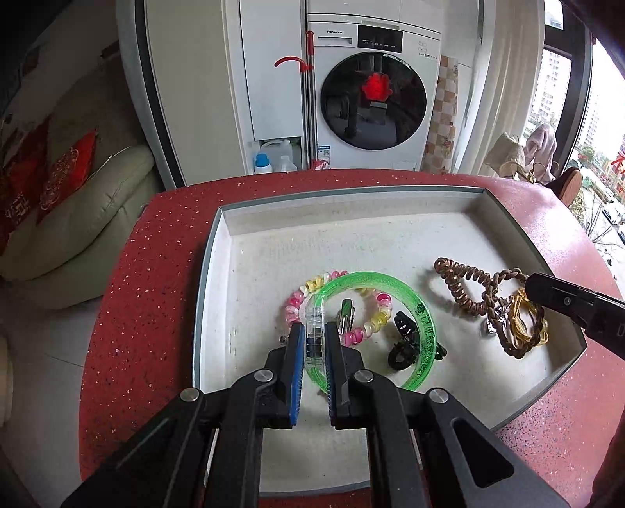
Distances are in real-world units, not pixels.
**Pixel <203, 113> is how far from pixel <399, 241>? Tell me briefly.**
It's about 0.760 meters.

**Guess how far pixel <418, 146> is from the lens. Tell me briefly.**
The depth is 1.048 meters.

**Is pixel <277, 278> less than 0.11 meters out from the lens? (yes/no)**
No.

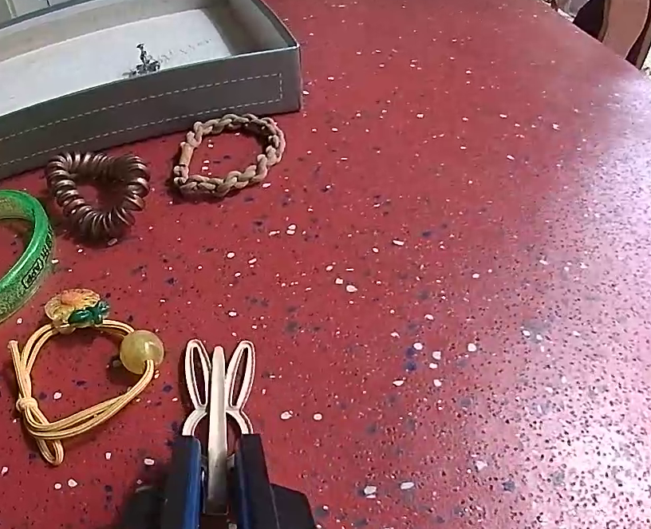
**Pixel <25, 310> is how far from pixel <447, 138>? Tell me briefly.**
It's about 0.205 meters.

**Guess how far pixel <45, 460> is from the lens. Tell me briefly.**
The depth is 0.119 meters.

**Is pixel <144, 411> less than 0.06 meters out from the lens? (yes/no)**
No.

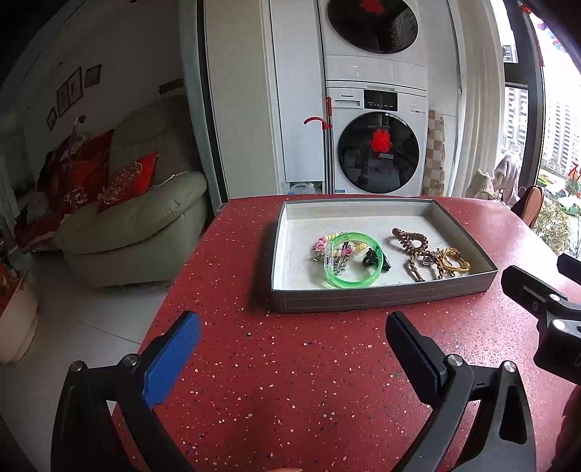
**Pixel <230, 270> is how far from pixel <234, 196>? Tell me briefly.**
It's about 0.840 meters.

**Guess how far pixel <338, 170> is from the lens. Tell me briefly.**
The depth is 1.210 meters.

**Is pixel <442, 106> less than 0.5 meters out from the lens? (yes/no)**
No.

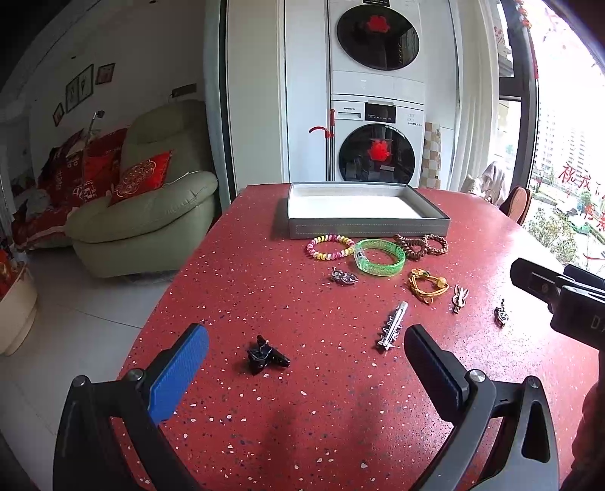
**Pixel <256, 344> is how far from pixel <288, 142>? Tell me briefly.**
It's about 1.356 meters.

**Guess how far pixel <176, 169> is from the lens. Tell me briefly.**
The depth is 1.238 meters.

**Is pixel <329, 385> less than 0.27 meters out from the lens? (yes/no)**
Yes.

